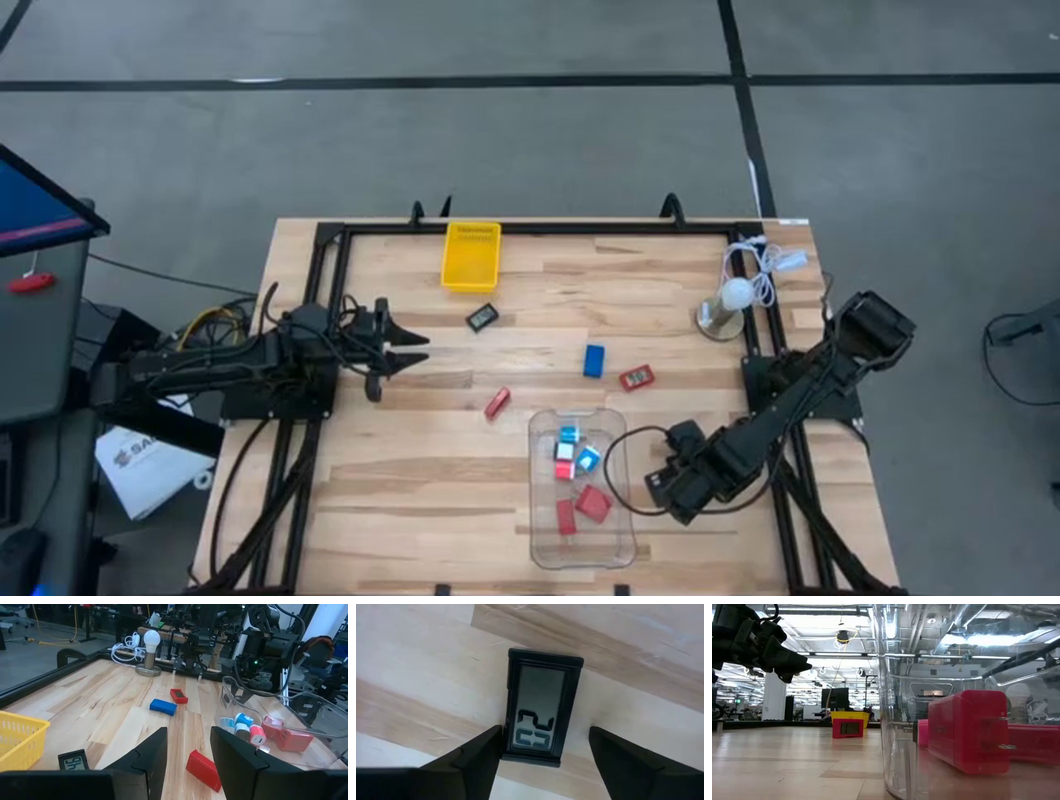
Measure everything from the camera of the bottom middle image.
shift to point the jaws at the pale digit display at (542, 707):
0.3 centimetres to the left, 2.0 centimetres up.
